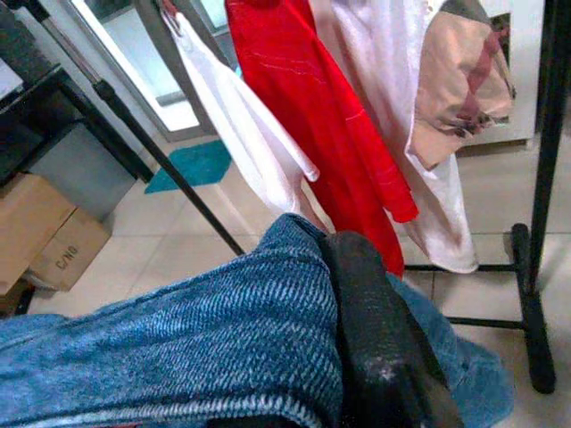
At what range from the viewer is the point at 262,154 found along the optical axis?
487mm

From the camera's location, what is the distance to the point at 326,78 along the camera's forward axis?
39.7cm

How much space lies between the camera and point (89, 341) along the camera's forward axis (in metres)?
0.09

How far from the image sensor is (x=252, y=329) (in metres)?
0.06

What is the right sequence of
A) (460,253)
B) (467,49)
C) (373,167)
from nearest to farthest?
(467,49), (373,167), (460,253)

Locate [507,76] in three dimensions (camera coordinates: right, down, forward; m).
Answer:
(0.223, -0.134, 0.358)

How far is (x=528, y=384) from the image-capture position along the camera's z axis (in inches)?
27.75

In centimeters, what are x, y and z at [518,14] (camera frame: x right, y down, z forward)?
(52.4, -43.7, 80.3)

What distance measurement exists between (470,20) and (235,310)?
358mm

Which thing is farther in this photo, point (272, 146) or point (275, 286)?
point (272, 146)

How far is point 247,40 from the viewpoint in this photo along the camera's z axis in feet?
1.50

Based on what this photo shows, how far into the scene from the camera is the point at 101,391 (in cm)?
7.5

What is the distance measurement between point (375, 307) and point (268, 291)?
19 mm

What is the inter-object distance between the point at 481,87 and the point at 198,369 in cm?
36.7

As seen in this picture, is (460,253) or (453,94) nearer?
(453,94)

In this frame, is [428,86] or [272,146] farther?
[272,146]

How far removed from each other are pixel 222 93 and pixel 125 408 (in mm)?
413

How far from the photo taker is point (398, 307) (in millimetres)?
66

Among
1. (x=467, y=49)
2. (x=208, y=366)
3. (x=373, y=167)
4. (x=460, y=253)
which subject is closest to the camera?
(x=208, y=366)

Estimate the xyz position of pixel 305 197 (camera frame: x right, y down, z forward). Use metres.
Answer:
(0.031, -0.018, 0.565)

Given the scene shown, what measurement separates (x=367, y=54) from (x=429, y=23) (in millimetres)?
93

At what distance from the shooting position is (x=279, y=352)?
56 millimetres
